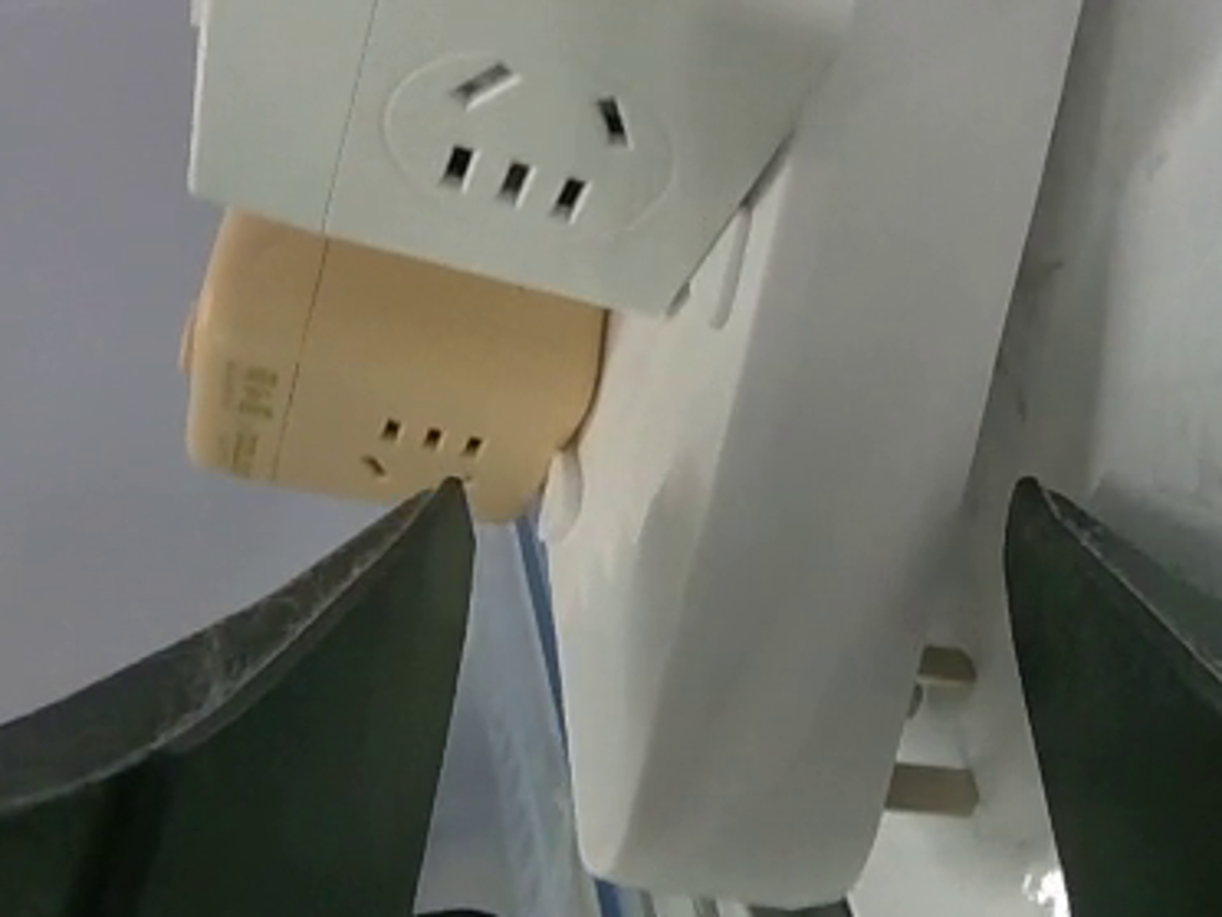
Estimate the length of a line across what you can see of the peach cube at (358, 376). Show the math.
Actual size ≈ 5.8 cm
Opposite edges: (185, 330), (575, 434)
Size in pixels = √((575 − 185)² + (434 − 330)²) = 404 px
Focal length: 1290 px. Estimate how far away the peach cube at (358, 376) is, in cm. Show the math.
Depth = focal length × actual size ÷ size in pixels = 1290 × 5.8 ÷ 404 = 18.5 cm
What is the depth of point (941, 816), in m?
0.17
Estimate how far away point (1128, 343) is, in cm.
14.5
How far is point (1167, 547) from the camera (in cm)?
13.8
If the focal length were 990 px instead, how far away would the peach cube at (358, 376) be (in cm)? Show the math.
Depth = focal length × actual size ÷ size in pixels = 990 × 5.8 ÷ 404 = 14.2 cm
